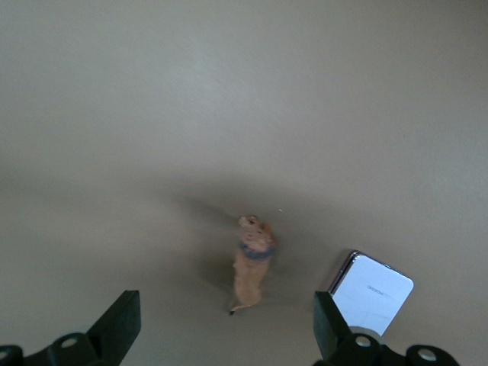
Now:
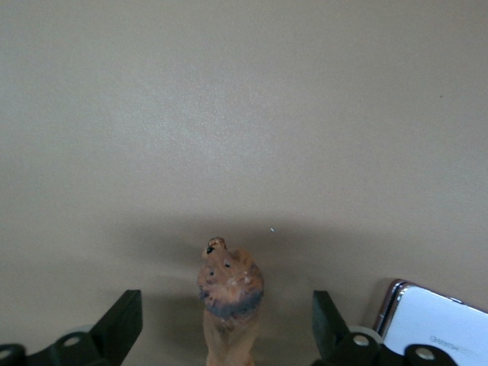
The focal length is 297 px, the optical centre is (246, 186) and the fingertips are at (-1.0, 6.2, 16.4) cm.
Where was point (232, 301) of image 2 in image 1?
[261, 251]
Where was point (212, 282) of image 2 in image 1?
[250, 240]
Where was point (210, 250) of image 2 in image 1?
[250, 222]
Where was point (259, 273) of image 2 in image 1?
[275, 237]
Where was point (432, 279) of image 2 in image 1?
[377, 252]
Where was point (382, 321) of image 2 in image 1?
[341, 274]
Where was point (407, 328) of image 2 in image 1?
[355, 279]
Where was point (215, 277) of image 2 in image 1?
[253, 238]
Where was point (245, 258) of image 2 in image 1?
[267, 228]
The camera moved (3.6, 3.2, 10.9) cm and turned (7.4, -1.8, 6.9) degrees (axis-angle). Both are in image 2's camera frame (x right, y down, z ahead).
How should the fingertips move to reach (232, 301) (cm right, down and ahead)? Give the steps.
In image 1: (261, 251)
Lens distortion: small
Corrected for the turn = (261, 251) rotated by (-7.4, 1.8, -6.9) degrees = (281, 290)
Disparity in x = 281 - 232 = 49 px
Pixels from centre = 281 - 246 = 35 px
Depth = (focal length × move right - pixels from centre × move ahead) / disparity = (297 × 3.6 - 35 × 10.9) / 49 = (1069.2 - 381.5) / 49 = 687.7 / 49 = 14.0 cm
Right of the camera = (x - centre x) × depth / focal length = (232 - 246) × 14.0 / 297 = -0.7 cm
Down from the camera = (y - centre y) × depth / focal length = (301 - 186) × 14.0 / 297 = 5.4 cm
From the fingertips = (right, down, depth) - fingertips = (-0.7, 5.4, 14.0) - (-1.0, 6.2, 16.4) = (0.3, -0.8, -2.4) cm
If I closed now, would that point be between the fingertips? yes
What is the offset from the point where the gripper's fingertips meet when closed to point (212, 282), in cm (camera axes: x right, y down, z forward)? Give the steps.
In image 1: (250, 240)
Lens distortion: small
Corrected for the turn = (250, 240) rotated by (-7.4, 1.8, -6.9) degrees = (269, 279)
Disparity in x = 269 - 212 = 57 px
Pixels from centre = 269 - 246 = 23 px
Depth = (focal length × move right - pixels from centre × move ahead) / disparity = (297 × 3.6 - 23 × 10.9) / 57 = (1069.2 - 250.7) / 57 = 818.5 / 57 = 14.4 cm
Right of the camera = (x - centre x) × depth / focal length = (212 - 246) × 14.4 / 297 = -1.6 cm
Down from the camera = (y - centre y) × depth / focal length = (282 - 186) × 14.4 / 297 = 4.7 cm
From the fingertips = (right, down, depth) - fingertips = (-1.6, 4.7, 14.4) - (-1.0, 6.2, 16.4) = (-0.6, -1.5, -2.0) cm
If I closed now, would that point be between the fingertips? maybe
